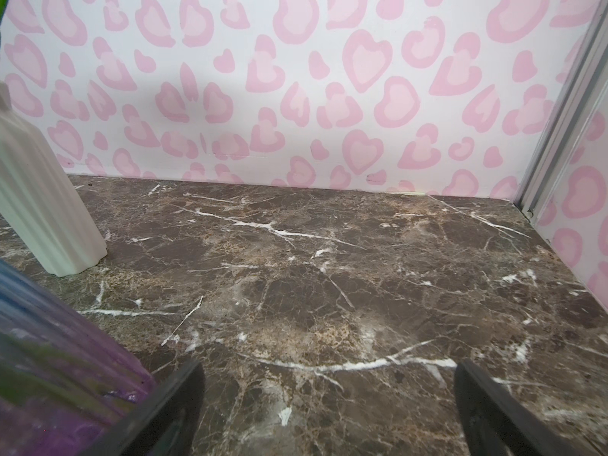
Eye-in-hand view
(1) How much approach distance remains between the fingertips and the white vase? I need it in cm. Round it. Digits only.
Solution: 17
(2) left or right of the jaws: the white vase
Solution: left
